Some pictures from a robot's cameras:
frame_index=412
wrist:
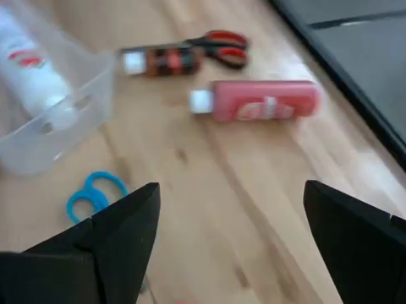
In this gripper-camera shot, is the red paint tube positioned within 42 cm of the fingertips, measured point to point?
Yes
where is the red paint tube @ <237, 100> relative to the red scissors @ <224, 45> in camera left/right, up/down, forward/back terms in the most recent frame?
Right 1.1 cm; down 10.3 cm; back 9.3 cm
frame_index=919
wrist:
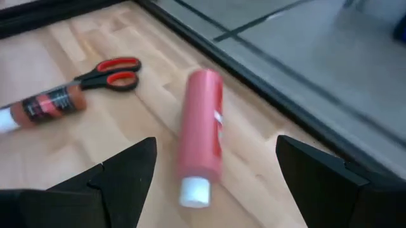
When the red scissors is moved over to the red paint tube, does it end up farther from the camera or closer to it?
Closer
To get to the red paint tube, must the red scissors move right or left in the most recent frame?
Right
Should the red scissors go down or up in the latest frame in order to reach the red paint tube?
Down
